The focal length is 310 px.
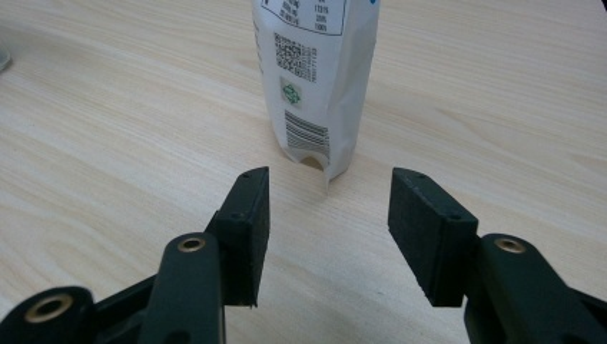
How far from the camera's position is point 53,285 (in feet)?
0.44

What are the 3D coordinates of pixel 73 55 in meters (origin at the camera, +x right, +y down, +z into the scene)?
(-0.184, -0.093, 0.247)

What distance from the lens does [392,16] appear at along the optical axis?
321 millimetres

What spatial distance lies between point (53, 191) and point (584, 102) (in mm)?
365

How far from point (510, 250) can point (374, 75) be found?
0.20 meters

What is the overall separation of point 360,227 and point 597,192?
148 millimetres

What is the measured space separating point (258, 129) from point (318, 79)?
0.09 meters

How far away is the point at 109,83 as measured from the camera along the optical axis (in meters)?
0.23

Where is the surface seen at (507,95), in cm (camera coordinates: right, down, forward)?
(15.9, -5.9, 24.1)

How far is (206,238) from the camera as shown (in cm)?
6.9

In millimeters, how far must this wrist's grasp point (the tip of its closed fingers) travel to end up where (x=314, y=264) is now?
50

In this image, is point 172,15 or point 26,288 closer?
point 26,288

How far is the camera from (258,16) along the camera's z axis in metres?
0.13

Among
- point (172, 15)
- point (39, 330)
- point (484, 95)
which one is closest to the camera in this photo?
point (39, 330)

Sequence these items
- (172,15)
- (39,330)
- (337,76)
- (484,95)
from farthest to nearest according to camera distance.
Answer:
(172,15), (484,95), (337,76), (39,330)

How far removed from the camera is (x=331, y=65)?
0.12m

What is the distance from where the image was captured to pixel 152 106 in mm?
211

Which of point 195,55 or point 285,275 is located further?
point 195,55

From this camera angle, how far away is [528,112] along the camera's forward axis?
0.23 metres

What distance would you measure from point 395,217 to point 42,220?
0.17 m

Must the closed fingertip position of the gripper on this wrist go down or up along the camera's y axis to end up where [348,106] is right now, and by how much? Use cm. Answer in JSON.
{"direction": "up", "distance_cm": 3.5}

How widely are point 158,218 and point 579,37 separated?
415 millimetres

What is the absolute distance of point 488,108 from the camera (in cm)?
22.9

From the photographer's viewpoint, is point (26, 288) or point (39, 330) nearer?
point (39, 330)

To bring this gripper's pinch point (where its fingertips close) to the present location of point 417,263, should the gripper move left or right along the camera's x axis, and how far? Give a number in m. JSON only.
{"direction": "right", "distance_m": 0.022}

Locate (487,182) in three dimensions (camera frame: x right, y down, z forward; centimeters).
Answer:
(10.9, 0.7, 18.3)

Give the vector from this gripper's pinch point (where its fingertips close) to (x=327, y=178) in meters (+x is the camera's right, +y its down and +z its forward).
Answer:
(0.004, -0.003, 0.057)
